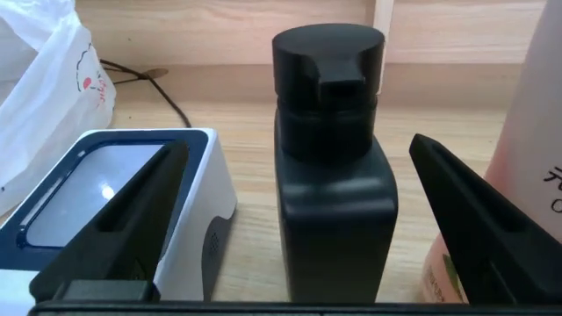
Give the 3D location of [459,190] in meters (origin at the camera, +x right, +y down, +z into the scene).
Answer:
(0.056, 0.010, 0.089)

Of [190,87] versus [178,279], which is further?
[190,87]

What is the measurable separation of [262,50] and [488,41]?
0.304 meters

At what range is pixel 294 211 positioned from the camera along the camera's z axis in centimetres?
7.7

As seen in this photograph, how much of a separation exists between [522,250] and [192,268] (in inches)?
4.85

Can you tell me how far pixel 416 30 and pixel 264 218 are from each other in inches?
13.22

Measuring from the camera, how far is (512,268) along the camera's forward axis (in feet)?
0.222

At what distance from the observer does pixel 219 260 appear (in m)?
0.172

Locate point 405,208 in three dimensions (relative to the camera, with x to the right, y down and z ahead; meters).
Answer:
(0.089, 0.036, 0.204)

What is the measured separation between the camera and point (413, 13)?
1.207 ft

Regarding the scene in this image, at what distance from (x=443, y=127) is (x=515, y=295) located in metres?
0.240

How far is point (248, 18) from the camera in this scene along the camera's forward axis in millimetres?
419

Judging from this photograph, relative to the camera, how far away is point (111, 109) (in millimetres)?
331

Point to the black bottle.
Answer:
[329,175]

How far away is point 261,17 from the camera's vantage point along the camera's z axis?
41.3 centimetres

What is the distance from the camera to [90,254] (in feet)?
0.220

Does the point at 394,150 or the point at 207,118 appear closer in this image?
the point at 394,150

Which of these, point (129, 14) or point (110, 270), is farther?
point (129, 14)
